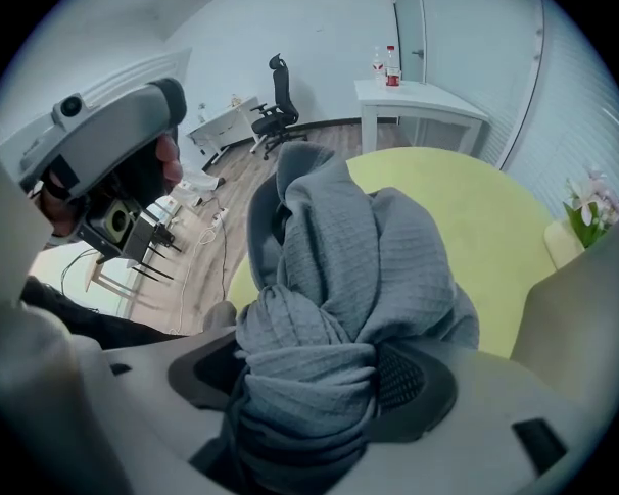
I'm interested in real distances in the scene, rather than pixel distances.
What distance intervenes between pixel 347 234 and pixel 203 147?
369.5cm

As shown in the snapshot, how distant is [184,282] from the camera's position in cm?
127.0

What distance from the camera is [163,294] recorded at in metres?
1.264

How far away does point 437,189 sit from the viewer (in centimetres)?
22.5

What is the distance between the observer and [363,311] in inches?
2.77

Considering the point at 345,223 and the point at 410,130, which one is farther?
the point at 410,130

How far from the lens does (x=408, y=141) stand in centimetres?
153.1

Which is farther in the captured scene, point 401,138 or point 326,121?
point 326,121

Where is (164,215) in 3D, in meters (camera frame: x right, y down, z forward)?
(-2.257, -0.514, 1.866)

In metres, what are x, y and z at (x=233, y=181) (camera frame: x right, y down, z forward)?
(-1.049, -0.927, 1.924)

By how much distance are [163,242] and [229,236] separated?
96.4cm

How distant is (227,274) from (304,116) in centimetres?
247.6

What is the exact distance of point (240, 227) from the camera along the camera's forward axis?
56.00 inches

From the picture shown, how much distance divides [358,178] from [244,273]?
277mm

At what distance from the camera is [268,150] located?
1952 millimetres

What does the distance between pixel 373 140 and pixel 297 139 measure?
178.6cm

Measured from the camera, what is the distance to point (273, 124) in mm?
1592

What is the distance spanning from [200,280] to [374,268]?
1576 mm

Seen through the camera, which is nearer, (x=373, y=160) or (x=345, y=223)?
(x=345, y=223)

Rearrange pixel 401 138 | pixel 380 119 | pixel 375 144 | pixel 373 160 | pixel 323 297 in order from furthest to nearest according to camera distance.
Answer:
pixel 380 119, pixel 401 138, pixel 375 144, pixel 373 160, pixel 323 297

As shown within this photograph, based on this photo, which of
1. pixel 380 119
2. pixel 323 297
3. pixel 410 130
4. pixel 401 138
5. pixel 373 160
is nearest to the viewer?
pixel 323 297

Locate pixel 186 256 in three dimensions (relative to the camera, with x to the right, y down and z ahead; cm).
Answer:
(-136.3, 9.5, 144.0)

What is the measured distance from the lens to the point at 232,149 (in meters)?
2.635
